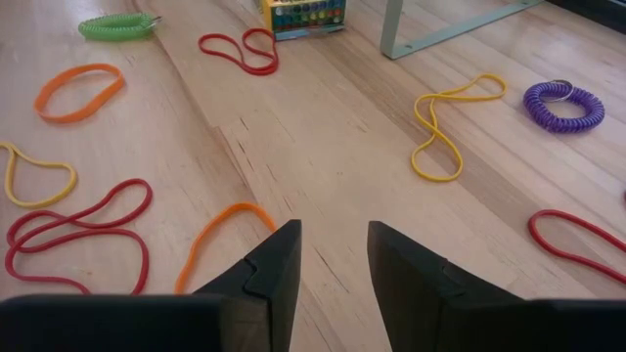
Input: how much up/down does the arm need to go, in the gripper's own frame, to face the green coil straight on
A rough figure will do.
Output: 0.09 metres up
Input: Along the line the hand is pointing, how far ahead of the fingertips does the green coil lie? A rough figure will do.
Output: 0.23 metres
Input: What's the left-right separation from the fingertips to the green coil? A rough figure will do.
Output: 0.19 metres left
